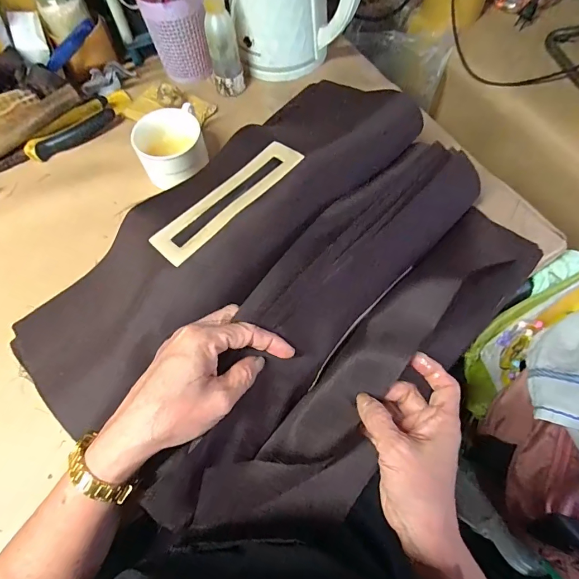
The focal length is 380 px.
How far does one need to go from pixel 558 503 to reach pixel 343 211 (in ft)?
1.091

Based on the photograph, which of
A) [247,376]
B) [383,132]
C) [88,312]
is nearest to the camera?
[247,376]

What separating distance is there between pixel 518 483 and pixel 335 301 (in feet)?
0.864

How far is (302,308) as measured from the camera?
1.083 ft

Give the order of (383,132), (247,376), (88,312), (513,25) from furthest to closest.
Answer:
1. (513,25)
2. (383,132)
3. (88,312)
4. (247,376)

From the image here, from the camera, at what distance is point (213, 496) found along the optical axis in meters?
0.296

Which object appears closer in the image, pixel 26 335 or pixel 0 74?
pixel 26 335

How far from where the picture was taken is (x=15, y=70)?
1.743ft

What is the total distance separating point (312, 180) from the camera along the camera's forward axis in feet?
1.220

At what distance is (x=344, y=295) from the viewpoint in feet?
1.146

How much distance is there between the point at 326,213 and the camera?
0.366 meters

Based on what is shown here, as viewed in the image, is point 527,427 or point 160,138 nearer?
point 527,427

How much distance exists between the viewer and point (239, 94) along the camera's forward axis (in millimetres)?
599

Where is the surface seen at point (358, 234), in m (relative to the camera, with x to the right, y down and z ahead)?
(0.064, -0.051, 0.359)

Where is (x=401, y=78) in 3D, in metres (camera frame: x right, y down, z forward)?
(0.196, -0.368, 0.669)

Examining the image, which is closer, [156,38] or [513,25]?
[156,38]

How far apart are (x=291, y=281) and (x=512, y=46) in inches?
25.59

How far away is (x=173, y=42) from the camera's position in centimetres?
56.3

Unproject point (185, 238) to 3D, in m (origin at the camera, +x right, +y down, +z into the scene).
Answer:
(-0.092, -0.045, 0.337)

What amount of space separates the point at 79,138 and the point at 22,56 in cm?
12.1

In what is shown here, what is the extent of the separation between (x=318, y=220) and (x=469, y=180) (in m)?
0.191

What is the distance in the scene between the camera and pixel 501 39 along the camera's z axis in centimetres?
66.7

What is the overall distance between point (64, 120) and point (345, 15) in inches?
16.53
